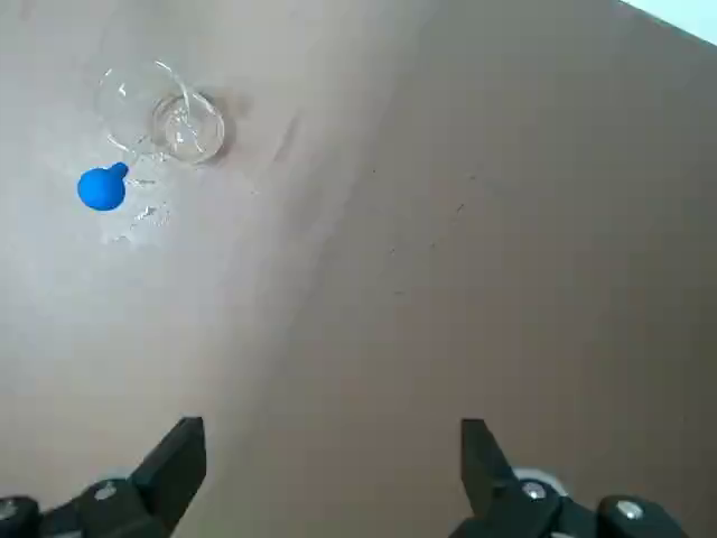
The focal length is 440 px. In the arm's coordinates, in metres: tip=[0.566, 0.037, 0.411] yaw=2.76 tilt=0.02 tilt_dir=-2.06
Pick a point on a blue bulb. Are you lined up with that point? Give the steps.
Blue bulb: pixel (101, 185)
Going straight down, the gripper lands at: (353, 283)
Offset right in the picture ~ -0.197 m
Offset up in the picture ~ 0.107 m
Picture right, in the arm's axes = (cos(yaw), sin(yaw)) = (cos(2.76), sin(2.76)) = (-0.928, 0.372)
Picture up, in the arm's axes = (-sin(yaw), cos(yaw)) = (-0.372, -0.928)
Move = offset right * picture right + offset up * picture up = -0.197 * (-0.928, 0.372) + 0.107 * (-0.372, -0.928) = (0.143, -0.173) m
New position = tip + move = (0.566, 0.037) + (0.143, -0.173) = (0.709, -0.136) m
Length of the move = sqrt(0.143**2 + (-0.173)**2) = 0.224 m
Lined up (within 0.02 m)? 0.224 >= 0.02, so no
